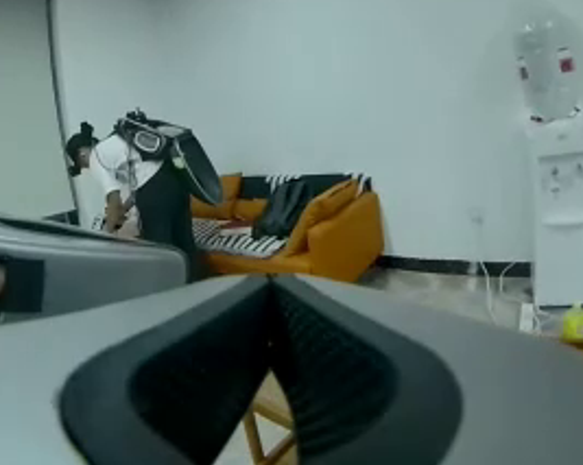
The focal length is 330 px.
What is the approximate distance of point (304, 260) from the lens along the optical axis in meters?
1.733

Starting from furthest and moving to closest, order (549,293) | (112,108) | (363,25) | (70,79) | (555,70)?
(112,108)
(70,79)
(363,25)
(549,293)
(555,70)

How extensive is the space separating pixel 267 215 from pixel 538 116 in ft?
5.286

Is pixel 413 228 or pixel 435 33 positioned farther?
pixel 413 228

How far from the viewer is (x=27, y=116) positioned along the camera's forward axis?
2.172 meters

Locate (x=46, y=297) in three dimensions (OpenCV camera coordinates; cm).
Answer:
(-9.1, 3.1, 11.2)

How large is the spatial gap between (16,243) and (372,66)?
1998 millimetres

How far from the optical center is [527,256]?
1.665 metres

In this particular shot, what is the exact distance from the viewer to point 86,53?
2.272m

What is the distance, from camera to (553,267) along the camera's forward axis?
1.342 metres

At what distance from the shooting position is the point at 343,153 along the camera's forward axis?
2.110 metres

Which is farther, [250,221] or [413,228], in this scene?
[250,221]

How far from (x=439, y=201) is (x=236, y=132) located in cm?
166.6

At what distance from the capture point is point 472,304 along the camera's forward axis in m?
1.666

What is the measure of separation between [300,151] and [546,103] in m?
1.574

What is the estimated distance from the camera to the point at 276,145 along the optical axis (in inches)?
94.91

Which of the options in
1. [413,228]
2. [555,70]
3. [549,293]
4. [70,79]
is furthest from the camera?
[70,79]

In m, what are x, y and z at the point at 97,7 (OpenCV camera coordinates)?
(-1.827, -1.944, 2.199)

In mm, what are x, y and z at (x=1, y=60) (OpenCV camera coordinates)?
(-2451, -1234, 1869)

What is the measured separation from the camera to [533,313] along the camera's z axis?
4.660 ft

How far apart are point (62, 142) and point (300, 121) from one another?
2134 mm

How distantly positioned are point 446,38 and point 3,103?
10.857ft

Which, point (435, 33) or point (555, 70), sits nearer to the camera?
point (555, 70)
